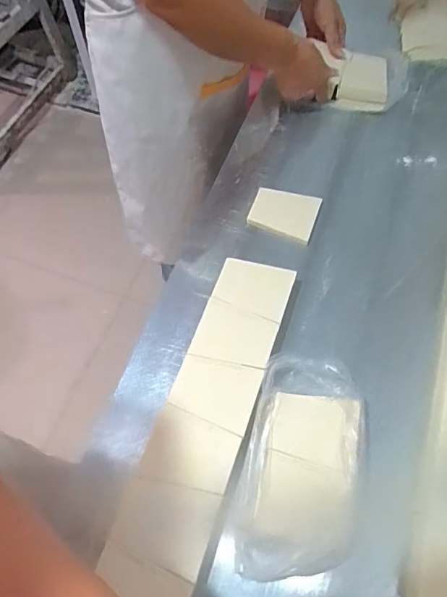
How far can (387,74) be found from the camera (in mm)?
831

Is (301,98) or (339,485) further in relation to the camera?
(301,98)

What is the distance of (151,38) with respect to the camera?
67.2 cm

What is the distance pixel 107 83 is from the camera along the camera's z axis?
0.794m

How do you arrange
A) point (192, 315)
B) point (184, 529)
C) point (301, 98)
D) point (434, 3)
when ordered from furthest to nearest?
point (434, 3)
point (301, 98)
point (192, 315)
point (184, 529)

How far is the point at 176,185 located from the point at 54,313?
32.86 inches

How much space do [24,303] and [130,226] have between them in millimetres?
702

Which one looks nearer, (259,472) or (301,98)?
(259,472)

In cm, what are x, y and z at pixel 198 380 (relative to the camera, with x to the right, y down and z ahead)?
(-3.1, 10.2, 56.0)

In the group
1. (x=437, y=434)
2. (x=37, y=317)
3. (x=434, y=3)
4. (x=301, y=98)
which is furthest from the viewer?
(x=37, y=317)

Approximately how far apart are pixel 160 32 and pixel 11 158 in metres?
1.432

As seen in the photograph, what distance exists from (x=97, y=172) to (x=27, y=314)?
60.1 cm

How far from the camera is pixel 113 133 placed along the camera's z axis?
0.883 m

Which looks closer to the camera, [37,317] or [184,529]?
[184,529]

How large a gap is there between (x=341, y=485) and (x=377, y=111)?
0.651 m

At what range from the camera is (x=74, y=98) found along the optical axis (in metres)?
2.043

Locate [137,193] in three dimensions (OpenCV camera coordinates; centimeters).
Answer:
(-19.4, -23.7, 102.2)

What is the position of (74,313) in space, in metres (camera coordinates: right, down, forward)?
(-0.522, 0.052, 1.577)

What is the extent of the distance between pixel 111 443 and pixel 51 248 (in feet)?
4.179

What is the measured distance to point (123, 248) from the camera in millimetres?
1628

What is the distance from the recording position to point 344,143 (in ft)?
2.625

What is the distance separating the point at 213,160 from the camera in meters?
0.963

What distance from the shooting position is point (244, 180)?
2.498ft
